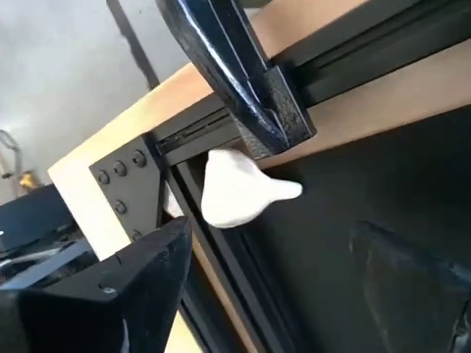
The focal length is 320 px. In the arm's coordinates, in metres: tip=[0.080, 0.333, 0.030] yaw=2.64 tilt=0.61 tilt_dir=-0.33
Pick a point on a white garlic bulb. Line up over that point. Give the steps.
White garlic bulb: at (236, 188)
Where the gripper would land: (318, 189)
Offset right in the image: about -0.026 m
Offset up in the image: about 0.003 m
Image right, in the arm's axes = (cos(yaw), sin(yaw)) = (cos(2.64), sin(2.64)) = (-0.877, 0.481)
Image up, in the arm's axes = (-sin(yaw), cos(yaw)) = (-0.481, -0.877)
Move = offset right * image right + offset up * image up = -0.026 * (-0.877, 0.481) + 0.003 * (-0.481, -0.877) = (0.021, -0.015) m
Target = tip + move = (0.080, 0.333) + (0.021, -0.015) = (0.101, 0.318) m
Length of the move = sqrt(0.021^2 + (-0.015)^2) = 0.026 m
Already lined up (within 0.02 m)? 0.026 >= 0.02, so no
